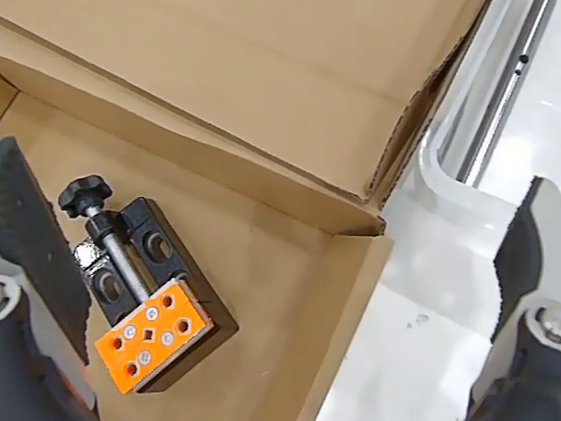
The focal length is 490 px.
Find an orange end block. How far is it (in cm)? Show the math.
Position in the image: (166, 327)
Edge pixels: (109, 372), (196, 302)
Apparent span = sqrt((196 - 109)^2 + (372 - 302)^2) = 112 px
True span: about 5.8 cm
Distance from the camera = focal length * true span / apparent span = 490 * 5.8 / 112 = 25.4 cm
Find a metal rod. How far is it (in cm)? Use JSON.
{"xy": [475, 162], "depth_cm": 28.6}
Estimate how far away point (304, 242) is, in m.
0.299
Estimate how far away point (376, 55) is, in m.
0.277
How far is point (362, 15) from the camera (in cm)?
28.6
